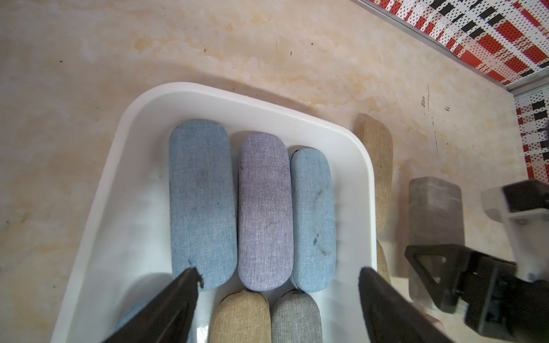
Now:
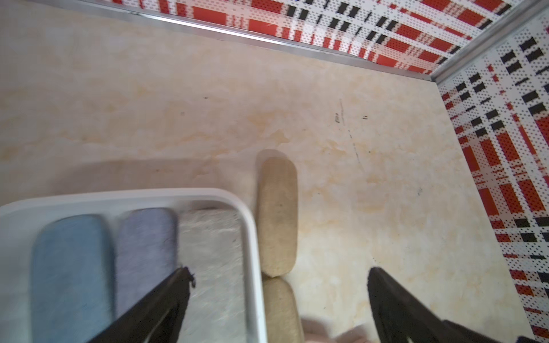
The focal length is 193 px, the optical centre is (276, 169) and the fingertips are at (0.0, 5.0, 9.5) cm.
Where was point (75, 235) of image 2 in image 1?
[209, 137]
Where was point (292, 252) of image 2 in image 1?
[385, 213]
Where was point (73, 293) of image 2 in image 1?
[209, 189]
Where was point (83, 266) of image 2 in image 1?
[217, 167]
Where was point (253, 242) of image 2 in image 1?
[372, 187]
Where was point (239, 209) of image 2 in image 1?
[362, 154]
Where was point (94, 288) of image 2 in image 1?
[225, 190]
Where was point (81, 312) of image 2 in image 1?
[215, 209]
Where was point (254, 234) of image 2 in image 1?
[373, 180]
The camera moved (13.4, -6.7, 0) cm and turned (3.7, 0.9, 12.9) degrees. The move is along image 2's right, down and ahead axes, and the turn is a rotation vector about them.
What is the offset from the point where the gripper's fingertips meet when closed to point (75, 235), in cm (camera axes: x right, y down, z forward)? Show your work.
Match in image 1: (209, 137)
Lens distortion: small
Corrected for the turn = (209, 137) rotated by (-3.7, -0.9, -12.9) degrees = (202, 165)
Parallax in x = 202 - 75 = 127 px
Pixels from centre = 202 - 276 = -74 px
Depth = (focal length * move right - pixels from centre * move ahead) / parallax = (193 * 13.4 - (-74) * 0) / 127 = (2586.2 - 0) / 127 = 2586.2 / 127 = 20.4 cm
Right of the camera ≈ -21.3 cm
Down from the camera ≈ 6.6 cm
Offset = (right, down, depth) - fingertips = (-21.3, 6.6, 20.4) - (0.0, 5.0, 9.5) = (-21.3, 1.6, 10.9) cm
Would closing now pinch that exact spot? no
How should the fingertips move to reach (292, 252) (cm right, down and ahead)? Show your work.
Match in image 1: (385, 213)
Lens distortion: small
Corrected for the turn = (385, 213) rotated by (-3.7, -0.9, -12.9) degrees = (391, 200)
Parallax in x = 391 - 292 = 99 px
Pixels from centre = 391 - 276 = 115 px
Depth = (focal length * move right - pixels from centre * move ahead) / parallax = (193 * 13.4 - 115 * 0) / 99 = (2586.2 - 0) / 99 = 2586.2 / 99 = 26.1 cm
Right of the camera ≈ 2.2 cm
Down from the camera ≈ 10.6 cm
Offset = (right, down, depth) - fingertips = (2.2, 10.6, 26.1) - (0.0, 5.0, 9.5) = (2.2, 5.6, 16.6) cm
Would closing now pinch that exact spot? no
